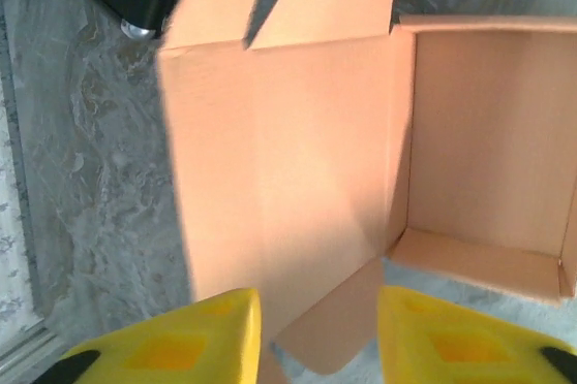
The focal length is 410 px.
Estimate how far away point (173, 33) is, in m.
0.119
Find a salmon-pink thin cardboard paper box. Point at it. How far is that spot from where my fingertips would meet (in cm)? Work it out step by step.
Where the fingertips would meet: pixel (316, 309), depth ≈ 9.3 cm
Salmon-pink thin cardboard paper box: pixel (435, 144), depth ≈ 26.8 cm
Ahead = object depth - fingertip depth = 26.8 - 9.3 = 17.5 cm
Right of the fingertips ≈ 8.1 cm
Down from the fingertips ≈ -4.4 cm
Distance = √(ahead² + right² + down²) = √(17.5² + 8.1² + (-4.4)²) = 19.8 cm
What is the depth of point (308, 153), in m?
0.189
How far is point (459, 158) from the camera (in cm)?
26.5
